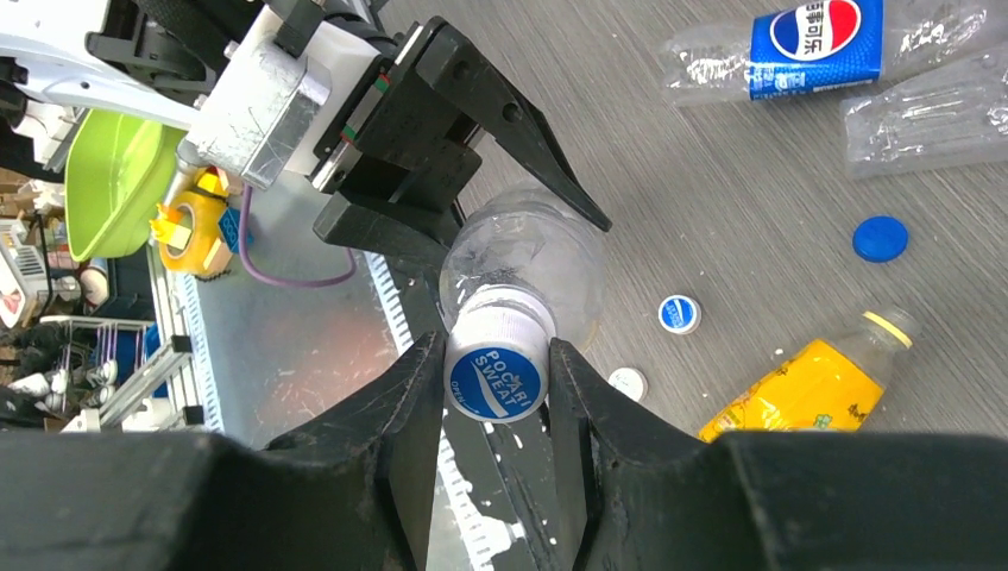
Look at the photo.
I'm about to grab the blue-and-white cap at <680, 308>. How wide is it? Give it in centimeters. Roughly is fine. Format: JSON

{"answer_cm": 3}

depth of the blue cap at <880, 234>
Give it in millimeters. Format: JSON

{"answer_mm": 339}

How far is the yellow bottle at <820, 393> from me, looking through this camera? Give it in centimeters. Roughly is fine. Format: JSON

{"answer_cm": 31}

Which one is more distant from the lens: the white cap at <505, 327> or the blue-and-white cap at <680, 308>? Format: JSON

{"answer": "blue-and-white cap"}

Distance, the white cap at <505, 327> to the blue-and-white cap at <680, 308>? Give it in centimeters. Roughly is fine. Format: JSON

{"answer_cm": 29}

